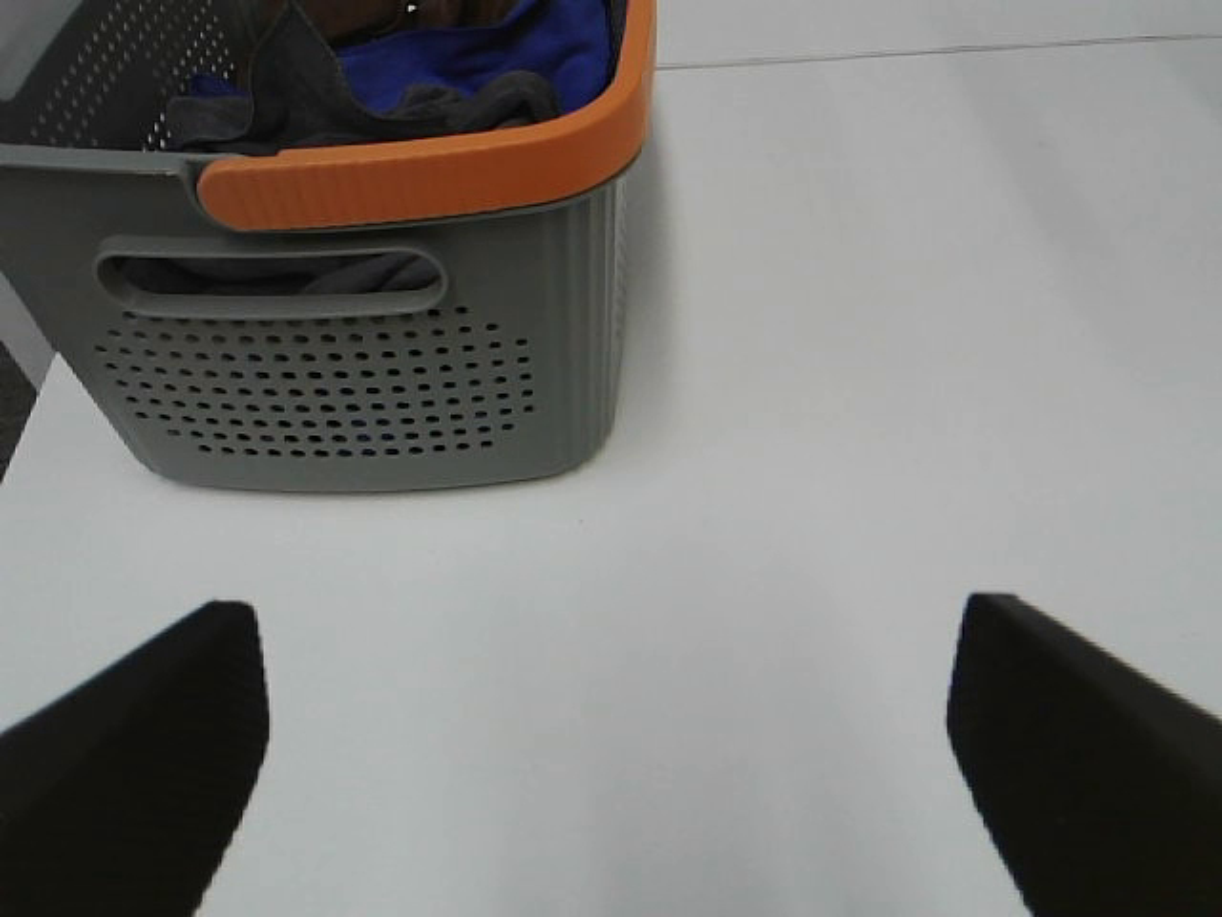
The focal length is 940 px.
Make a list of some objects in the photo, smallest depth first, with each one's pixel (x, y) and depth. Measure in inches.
dark gray cloth: [388, 272]; 14.2 in
gray plastic laundry basket: [506, 367]; 14.9 in
dark gray cloth: [300, 96]; 18.3 in
blue cloth: [568, 42]; 21.6 in

